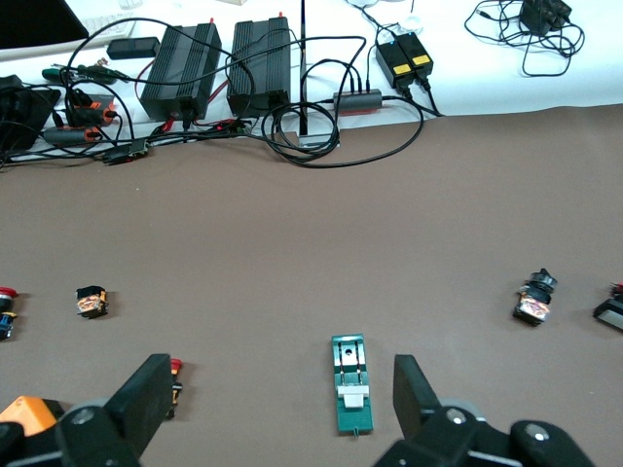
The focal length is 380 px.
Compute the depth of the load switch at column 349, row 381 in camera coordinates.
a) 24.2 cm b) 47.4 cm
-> b
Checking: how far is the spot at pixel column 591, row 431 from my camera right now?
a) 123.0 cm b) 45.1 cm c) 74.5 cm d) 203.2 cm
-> b
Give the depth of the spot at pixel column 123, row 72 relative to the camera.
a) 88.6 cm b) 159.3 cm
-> a
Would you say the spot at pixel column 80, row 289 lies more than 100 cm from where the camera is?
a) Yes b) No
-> b
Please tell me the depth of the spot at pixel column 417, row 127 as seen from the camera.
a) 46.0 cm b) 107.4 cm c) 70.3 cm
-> c
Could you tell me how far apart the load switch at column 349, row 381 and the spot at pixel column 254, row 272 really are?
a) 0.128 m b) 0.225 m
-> b
